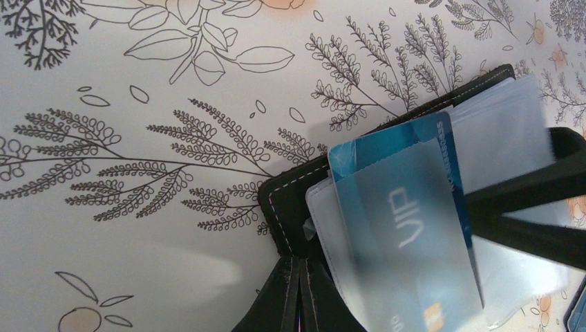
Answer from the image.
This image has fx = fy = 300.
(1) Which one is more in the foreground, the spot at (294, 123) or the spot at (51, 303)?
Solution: the spot at (51, 303)
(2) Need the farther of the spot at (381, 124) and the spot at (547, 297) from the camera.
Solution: the spot at (547, 297)
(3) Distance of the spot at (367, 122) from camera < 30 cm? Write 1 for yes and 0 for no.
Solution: 1
